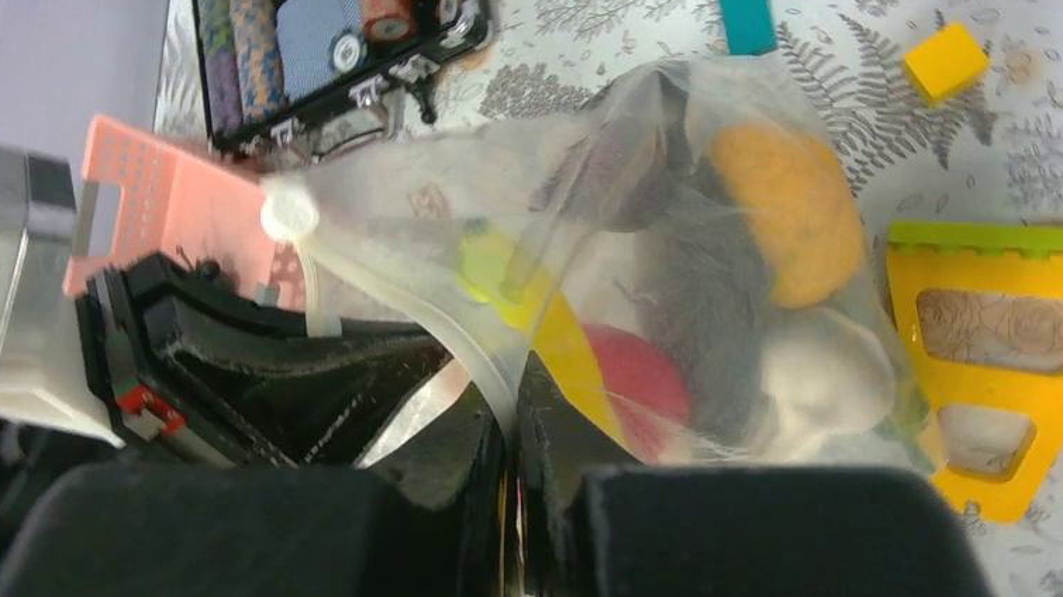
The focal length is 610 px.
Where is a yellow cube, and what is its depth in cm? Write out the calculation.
Location: (948, 59)
Opposite edges: (928, 40), (963, 91)
Span in pixels = sqrt((963 - 928)^2 + (91 - 40)^2) = 62 px
Real span ≈ 2.9 cm
Distance = focal length * real span / span in pixels = 610 * 2.9 / 62 = 28.5 cm
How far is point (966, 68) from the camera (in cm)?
27.2
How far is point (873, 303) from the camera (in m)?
0.290
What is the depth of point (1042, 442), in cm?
26.8
